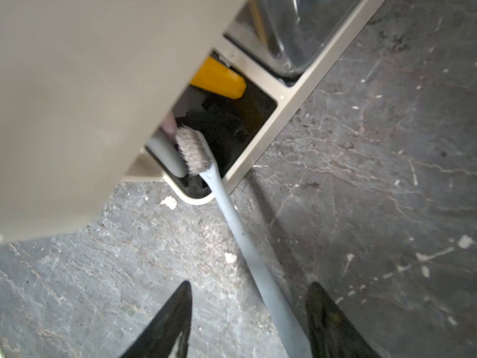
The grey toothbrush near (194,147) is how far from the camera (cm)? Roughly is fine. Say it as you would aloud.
ten centimetres
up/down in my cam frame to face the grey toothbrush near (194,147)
up
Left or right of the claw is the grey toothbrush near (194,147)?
left
